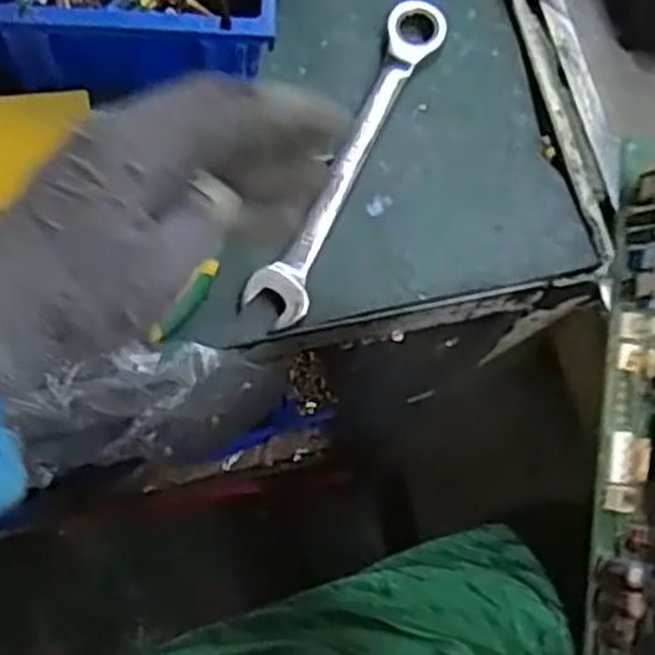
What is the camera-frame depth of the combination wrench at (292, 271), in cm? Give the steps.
Edges: (435, 4), (271, 327)
True size across the view ≈ 19.9 cm
Apparent size = sqrt((435 - 271)^2 + (327 - 4)^2) = 362 px
Focal length ≈ 860 px
Distance from the camera = focal length * true size / apparent size = 860 * 19.9 / 362 = 47.3 cm
